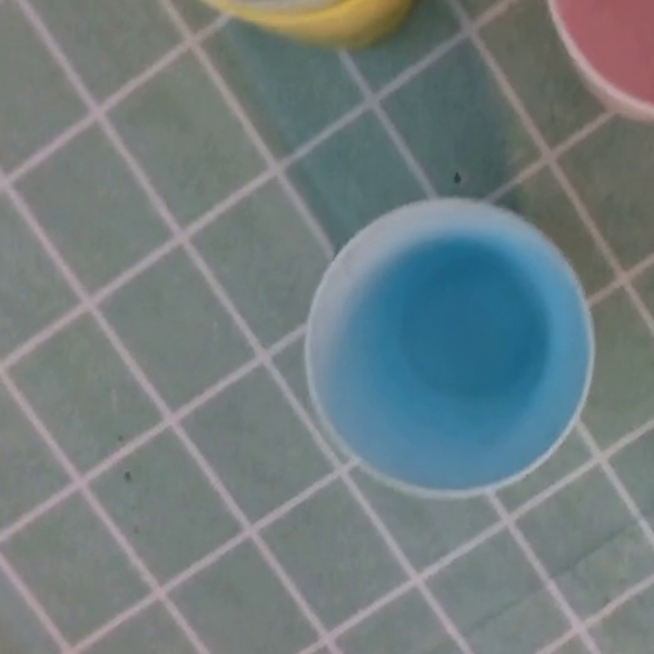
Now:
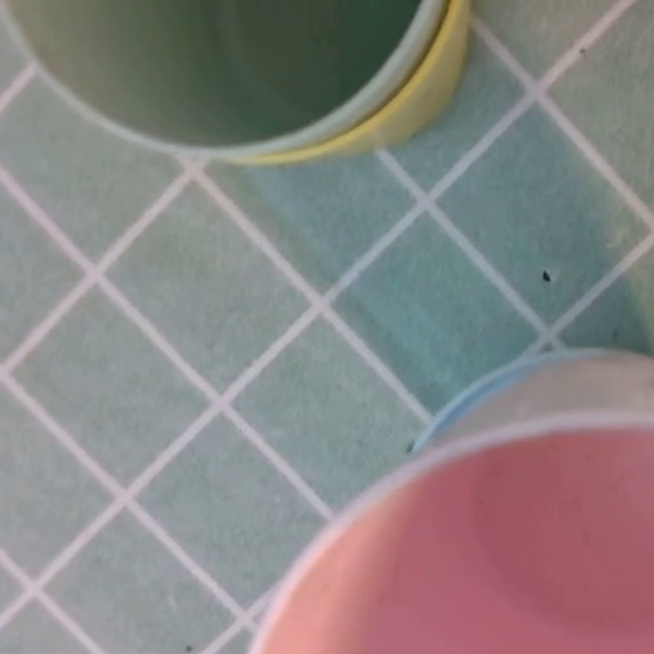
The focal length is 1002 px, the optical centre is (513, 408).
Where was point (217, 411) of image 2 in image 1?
[177, 243]
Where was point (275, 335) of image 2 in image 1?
[235, 188]
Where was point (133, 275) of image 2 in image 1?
[129, 118]
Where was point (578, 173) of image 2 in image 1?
[493, 102]
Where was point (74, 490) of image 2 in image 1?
[47, 288]
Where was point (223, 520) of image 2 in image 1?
[168, 331]
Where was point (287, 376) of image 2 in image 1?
[239, 223]
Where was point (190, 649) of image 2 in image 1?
[121, 439]
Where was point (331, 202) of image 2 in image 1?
[297, 90]
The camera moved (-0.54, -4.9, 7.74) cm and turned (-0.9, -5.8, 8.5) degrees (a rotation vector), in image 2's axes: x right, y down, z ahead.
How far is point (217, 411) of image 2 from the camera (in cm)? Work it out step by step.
Match in image 1: (177, 243)
Lens distortion: small
With the camera's turn undone = (177, 243) rotated by (0.9, 5.8, -8.5) degrees = (264, 275)
Shift in y = 275 − 411 = -136 px
Pixels from centre = 275 − 408 = -133 px
Depth = (focal length × move down − pixels from centre × move ahead) ÷ shift = (1002 × (-4.9) − (-133) × 7.74) ÷ (-136) = (-4909.8 − (-1029.42)) ÷ (-136) = -3880.38 ÷ (-136) = 28.5 cm
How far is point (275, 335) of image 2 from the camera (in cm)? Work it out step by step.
Match in image 1: (235, 188)
Lens distortion: small
With the camera's turn undone = (235, 188) rotated by (0.9, 5.8, -8.5) degrees = (311, 212)
Shift in y = 212 − 335 = -123 px
Pixels from centre = 212 − 408 = -196 px
Depth = (focal length × move down − pixels from centre × move ahead) ÷ shift = (1002 × (-4.9) − (-196) × 7.74) ÷ (-123) = (-4909.8 − (-1517.04)) ÷ (-123) = -3392.76 ÷ (-123) = 27.6 cm
